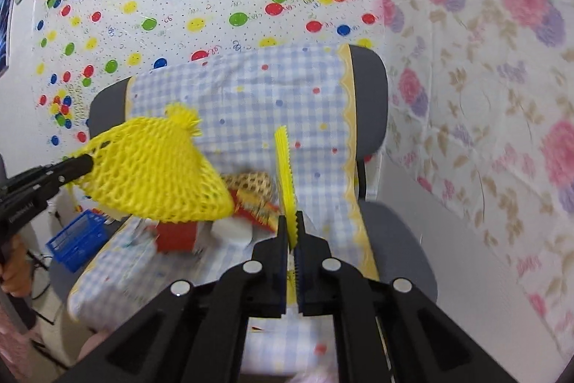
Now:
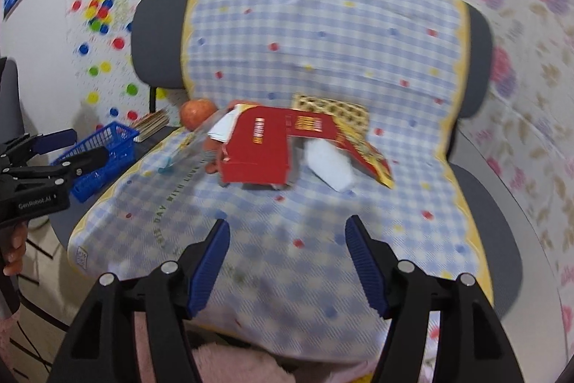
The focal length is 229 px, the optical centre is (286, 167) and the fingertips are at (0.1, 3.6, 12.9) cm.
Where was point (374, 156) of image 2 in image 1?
[273, 215]
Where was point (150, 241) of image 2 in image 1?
[122, 294]
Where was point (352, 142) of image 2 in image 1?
[248, 209]
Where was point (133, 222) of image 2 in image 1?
[110, 283]
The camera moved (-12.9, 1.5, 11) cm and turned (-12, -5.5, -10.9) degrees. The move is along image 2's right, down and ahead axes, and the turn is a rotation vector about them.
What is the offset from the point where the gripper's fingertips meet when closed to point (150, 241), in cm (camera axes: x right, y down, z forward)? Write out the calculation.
Match in image 1: (122, 294)
Lens distortion: too large to triangulate
Depth by eye ≈ 22.5 cm
Right of the camera ≈ -16.0 cm
Down from the camera ≈ 8.8 cm
From the fingertips = (right, down, depth) − fingertips = (-16.0, 8.8, 22.5) − (0.1, 3.6, 12.9) = (-16.1, 5.2, 9.6) cm
Between the fingers? no
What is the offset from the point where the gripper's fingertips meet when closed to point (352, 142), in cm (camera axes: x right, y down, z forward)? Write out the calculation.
Match in image 1: (248, 209)
Lens distortion: small
Corrected for the turn = (248, 209) rotated by (12, 5.5, 10.9) degrees = (268, 155)
Parallax in x = 268 − 352 = -84 px
Pixels from centre = 268 − 286 = -18 px
Depth = (focal length × move right − pixels from centre × move ahead) ÷ parallax = (229 × (-12.9) − (-18) × 11) ÷ (-84) = (-2954.1 − (-198)) ÷ (-84) = -2756.1 ÷ (-84) = 32.8 cm
Right of the camera ≈ 9.7 cm
Down from the camera ≈ -3.7 cm
From the fingertips = (right, down, depth) − fingertips = (9.7, -3.7, 32.8) − (0.1, 3.6, 12.9) = (9.6, -7.3, 19.9) cm
Between the fingers? no
